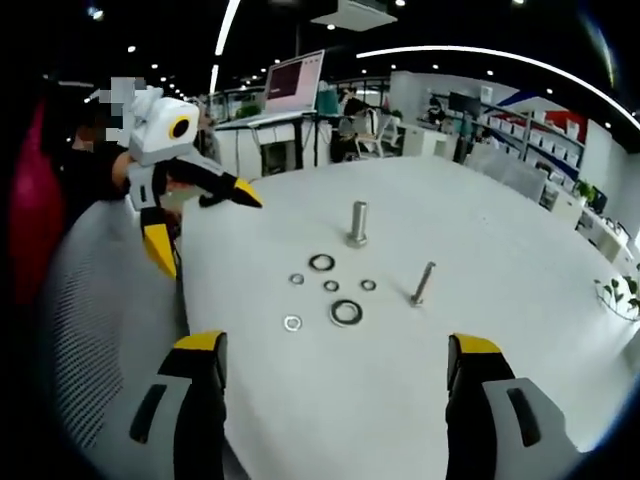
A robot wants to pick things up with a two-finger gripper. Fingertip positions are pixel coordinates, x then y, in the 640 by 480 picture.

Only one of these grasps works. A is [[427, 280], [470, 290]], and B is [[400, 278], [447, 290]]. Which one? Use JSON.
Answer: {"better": "B", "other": "finger_hits_object"}

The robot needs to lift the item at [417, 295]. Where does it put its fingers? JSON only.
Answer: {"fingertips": [[404, 277], [443, 292]]}

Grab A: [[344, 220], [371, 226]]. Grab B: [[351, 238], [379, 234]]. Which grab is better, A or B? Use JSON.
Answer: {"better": "A", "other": "misses"}

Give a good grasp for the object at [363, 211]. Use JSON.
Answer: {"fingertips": [[347, 219], [369, 225]]}

